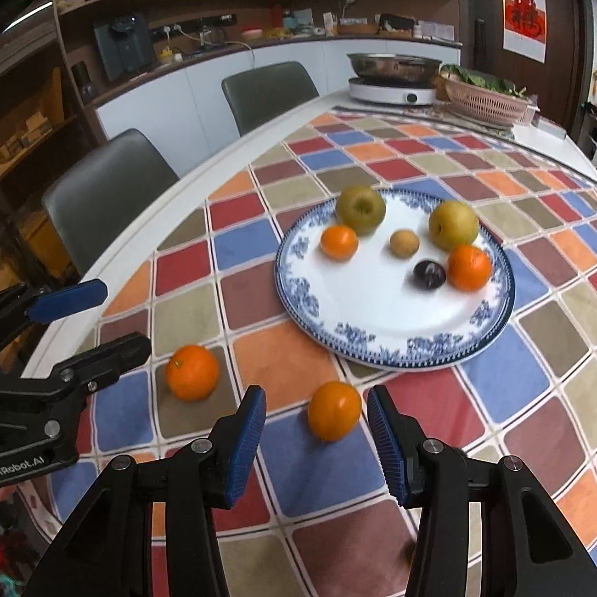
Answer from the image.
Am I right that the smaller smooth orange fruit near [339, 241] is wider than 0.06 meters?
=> no
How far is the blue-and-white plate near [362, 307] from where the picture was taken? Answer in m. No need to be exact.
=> approximately 0.22 meters
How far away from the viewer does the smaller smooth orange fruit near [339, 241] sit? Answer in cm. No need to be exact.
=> approximately 24 centimeters
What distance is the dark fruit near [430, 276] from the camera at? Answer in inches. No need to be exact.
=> approximately 8 inches
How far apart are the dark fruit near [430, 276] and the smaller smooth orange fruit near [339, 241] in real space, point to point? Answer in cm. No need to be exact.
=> approximately 8 centimeters
